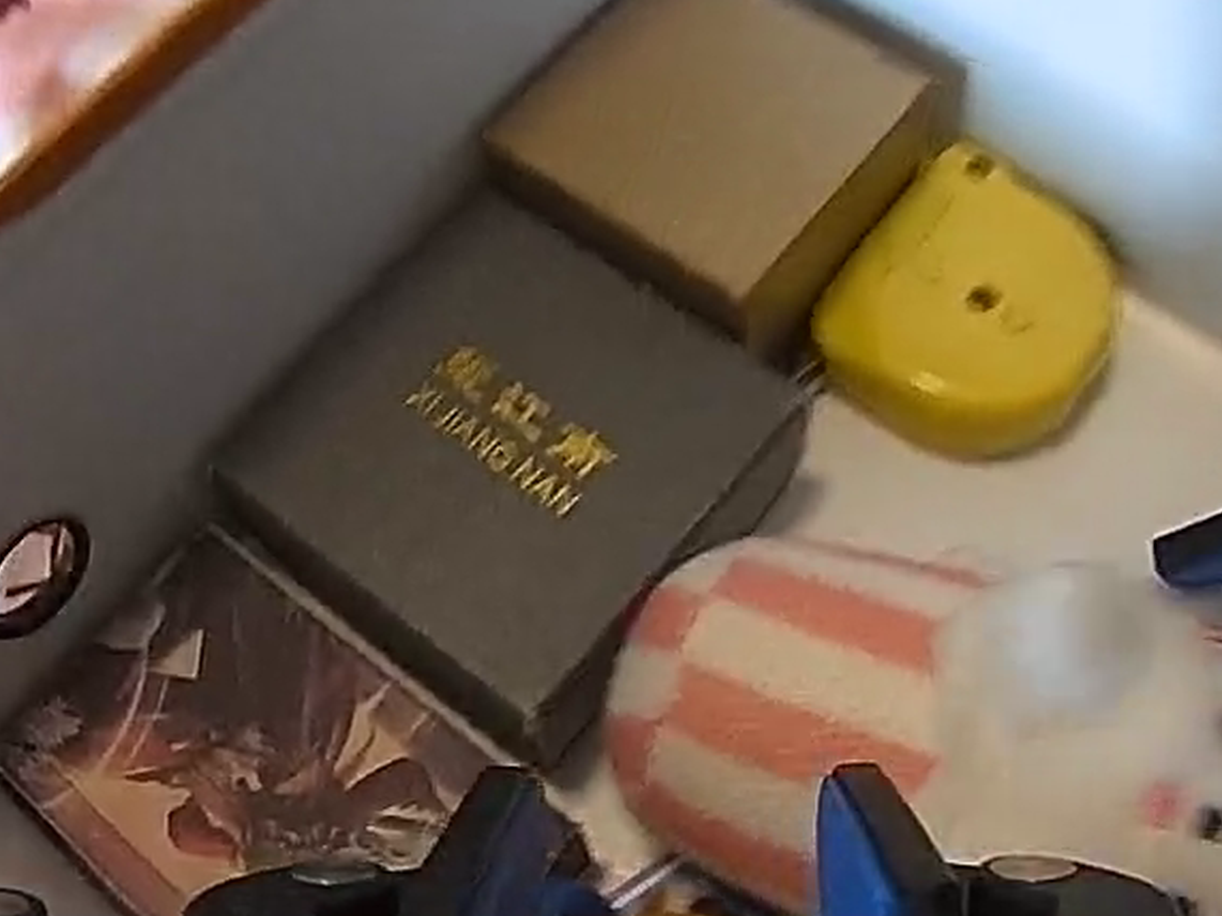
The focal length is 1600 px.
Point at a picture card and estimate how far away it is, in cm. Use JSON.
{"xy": [227, 754], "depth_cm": 25.1}
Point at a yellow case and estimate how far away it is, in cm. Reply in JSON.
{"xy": [966, 326], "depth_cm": 28.9}
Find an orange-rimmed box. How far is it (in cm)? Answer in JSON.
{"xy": [463, 26], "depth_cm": 25.9}
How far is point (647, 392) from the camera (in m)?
0.27
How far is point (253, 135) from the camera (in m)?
0.23
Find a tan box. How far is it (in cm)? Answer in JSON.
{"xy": [709, 144], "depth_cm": 27.8}
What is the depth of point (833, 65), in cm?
28.6
